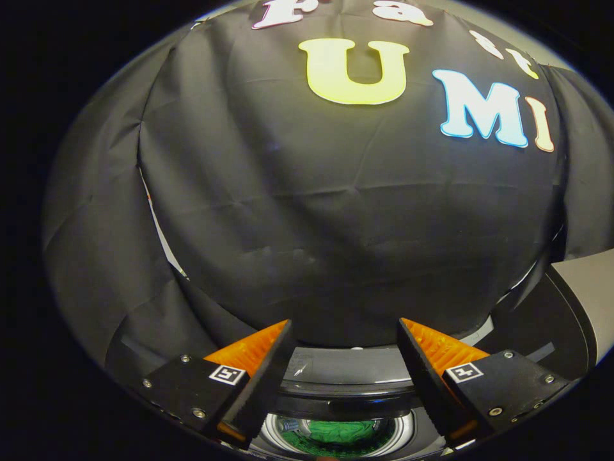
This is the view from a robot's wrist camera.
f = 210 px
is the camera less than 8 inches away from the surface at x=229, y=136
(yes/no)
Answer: No.
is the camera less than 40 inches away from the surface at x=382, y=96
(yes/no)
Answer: Yes.
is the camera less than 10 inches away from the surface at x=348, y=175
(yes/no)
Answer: No.
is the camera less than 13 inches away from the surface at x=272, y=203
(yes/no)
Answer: No.
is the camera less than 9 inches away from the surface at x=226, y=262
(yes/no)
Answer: No.
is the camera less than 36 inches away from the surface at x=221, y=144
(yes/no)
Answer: Yes.
